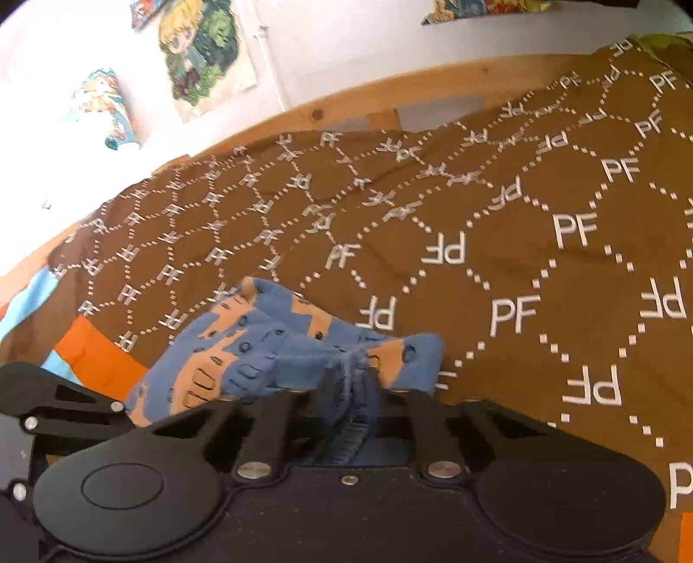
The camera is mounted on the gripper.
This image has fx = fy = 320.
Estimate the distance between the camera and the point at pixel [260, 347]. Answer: About 17.9 cm.
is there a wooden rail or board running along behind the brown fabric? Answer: yes, a wooden one runs along behind it.
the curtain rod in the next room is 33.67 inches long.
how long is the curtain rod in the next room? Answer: 33.67 inches
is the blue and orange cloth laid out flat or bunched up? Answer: bunched up
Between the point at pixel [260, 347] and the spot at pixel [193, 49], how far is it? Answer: About 75.7 cm.
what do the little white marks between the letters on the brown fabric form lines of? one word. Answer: squares
